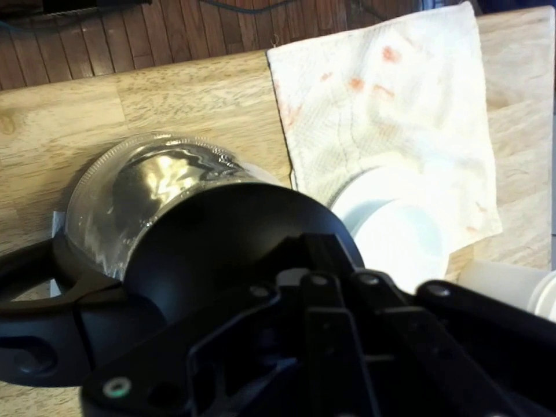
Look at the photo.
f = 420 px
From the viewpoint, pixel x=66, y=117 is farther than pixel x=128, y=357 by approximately 230 millimeters.
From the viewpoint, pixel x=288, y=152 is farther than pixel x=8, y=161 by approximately 116 millimeters.
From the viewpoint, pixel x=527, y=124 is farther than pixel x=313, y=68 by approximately 160 millimeters.
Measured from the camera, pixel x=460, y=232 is 552 millimeters away.
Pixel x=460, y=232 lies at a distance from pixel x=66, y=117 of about 466 millimeters.
